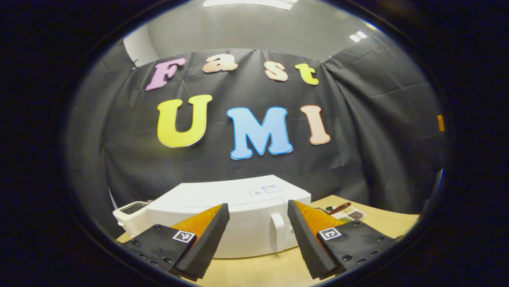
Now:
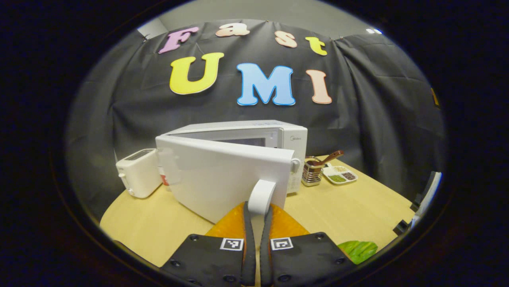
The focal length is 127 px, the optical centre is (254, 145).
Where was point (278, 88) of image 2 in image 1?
[273, 135]
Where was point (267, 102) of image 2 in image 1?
[263, 153]
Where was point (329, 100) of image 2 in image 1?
[327, 138]
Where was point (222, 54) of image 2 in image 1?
[209, 97]
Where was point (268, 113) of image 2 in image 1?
[265, 165]
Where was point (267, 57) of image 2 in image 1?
[258, 97]
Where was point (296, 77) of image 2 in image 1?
[291, 119]
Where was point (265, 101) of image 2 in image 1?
[261, 152]
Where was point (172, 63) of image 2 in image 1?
[159, 107]
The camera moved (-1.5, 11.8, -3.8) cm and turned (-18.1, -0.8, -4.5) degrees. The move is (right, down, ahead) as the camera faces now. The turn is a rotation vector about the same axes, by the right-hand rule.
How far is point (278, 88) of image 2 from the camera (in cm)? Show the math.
Same point in image 1: (273, 135)
Lens distortion: too large to triangulate
Depth by eye ~ 69.8 cm
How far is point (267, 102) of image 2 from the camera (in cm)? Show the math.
Same point in image 1: (263, 153)
Lens distortion: too large to triangulate
Depth by eye ~ 70.3 cm
